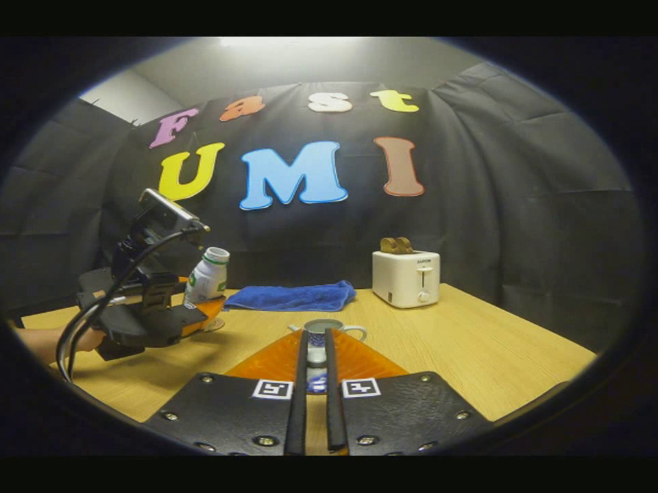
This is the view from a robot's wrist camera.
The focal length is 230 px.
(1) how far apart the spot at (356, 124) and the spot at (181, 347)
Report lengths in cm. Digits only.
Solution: 92.3
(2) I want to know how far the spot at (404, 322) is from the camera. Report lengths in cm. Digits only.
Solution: 42.1
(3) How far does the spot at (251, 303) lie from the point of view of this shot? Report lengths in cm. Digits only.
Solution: 53.6
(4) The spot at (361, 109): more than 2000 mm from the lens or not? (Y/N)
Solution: N
